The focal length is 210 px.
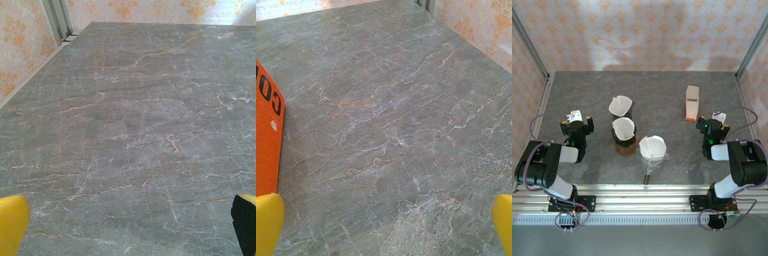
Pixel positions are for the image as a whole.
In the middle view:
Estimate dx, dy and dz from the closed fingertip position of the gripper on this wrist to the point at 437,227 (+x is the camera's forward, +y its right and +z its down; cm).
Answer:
(5.1, 3.5, 3.5)

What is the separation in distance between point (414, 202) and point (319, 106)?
13.9 centimetres

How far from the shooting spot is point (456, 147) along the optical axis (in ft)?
0.610

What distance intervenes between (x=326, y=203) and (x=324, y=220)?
13 millimetres

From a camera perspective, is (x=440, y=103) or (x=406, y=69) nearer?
(x=440, y=103)

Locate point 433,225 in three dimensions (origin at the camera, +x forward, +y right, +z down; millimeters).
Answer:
(145, 35, 68)

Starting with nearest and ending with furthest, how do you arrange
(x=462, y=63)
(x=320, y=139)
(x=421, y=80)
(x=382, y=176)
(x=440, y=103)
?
(x=382, y=176) → (x=320, y=139) → (x=440, y=103) → (x=421, y=80) → (x=462, y=63)

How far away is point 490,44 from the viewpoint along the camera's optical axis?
0.338 metres

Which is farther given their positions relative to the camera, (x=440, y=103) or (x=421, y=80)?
(x=421, y=80)

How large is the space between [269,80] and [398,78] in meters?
0.137

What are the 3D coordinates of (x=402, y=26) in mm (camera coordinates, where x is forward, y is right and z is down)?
(338, 30, -166)

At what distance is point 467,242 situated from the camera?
0.452ft

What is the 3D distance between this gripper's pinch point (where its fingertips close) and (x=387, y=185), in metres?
0.072

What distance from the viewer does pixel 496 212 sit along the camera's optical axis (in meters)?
0.091

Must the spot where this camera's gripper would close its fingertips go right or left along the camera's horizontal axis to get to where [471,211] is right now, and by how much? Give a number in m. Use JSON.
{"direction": "right", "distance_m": 0.062}

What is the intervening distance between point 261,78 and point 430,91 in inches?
6.61

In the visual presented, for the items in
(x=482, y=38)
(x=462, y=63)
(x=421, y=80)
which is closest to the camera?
(x=421, y=80)

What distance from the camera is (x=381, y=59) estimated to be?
278mm

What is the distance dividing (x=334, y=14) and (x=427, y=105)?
0.273 meters

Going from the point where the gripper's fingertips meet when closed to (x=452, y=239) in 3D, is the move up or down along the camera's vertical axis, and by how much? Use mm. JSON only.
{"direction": "down", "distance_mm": 41}

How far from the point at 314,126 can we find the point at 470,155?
0.485 feet

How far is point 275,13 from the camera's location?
0.369 m

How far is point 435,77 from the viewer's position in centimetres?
25.1

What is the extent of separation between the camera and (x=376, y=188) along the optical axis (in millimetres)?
163

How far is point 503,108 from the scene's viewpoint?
215 millimetres

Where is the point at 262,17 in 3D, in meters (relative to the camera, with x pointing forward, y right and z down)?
(0.367, -0.215, -0.195)

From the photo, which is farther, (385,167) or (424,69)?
(424,69)
